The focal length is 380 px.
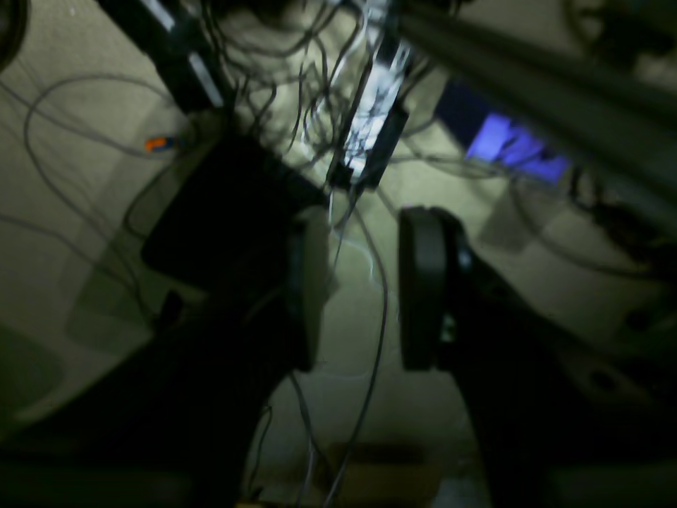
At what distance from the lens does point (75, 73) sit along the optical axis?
1.128ft

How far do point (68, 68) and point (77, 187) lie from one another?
11.1cm

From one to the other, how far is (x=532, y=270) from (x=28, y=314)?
0.616 metres

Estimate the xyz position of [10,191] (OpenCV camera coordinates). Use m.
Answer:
(-0.319, -0.061, 0.404)

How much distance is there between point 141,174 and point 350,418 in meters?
0.436

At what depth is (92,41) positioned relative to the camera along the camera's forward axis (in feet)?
1.084

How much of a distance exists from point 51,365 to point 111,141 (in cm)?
35.1

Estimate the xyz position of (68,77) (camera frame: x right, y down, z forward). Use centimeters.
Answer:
(-22.7, -14.9, 34.6)

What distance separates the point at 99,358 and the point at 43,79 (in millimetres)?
347

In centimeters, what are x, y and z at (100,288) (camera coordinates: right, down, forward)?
(-27.2, 4.0, 46.8)

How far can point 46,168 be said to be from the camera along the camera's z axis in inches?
15.36

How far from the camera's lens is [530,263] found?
452 millimetres

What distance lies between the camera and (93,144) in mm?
377

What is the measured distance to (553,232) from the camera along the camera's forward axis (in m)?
0.427

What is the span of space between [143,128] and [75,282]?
0.697 feet

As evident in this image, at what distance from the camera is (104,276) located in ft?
1.503

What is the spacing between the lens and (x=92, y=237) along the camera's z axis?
0.430 metres

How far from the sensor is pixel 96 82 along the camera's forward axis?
0.347 metres
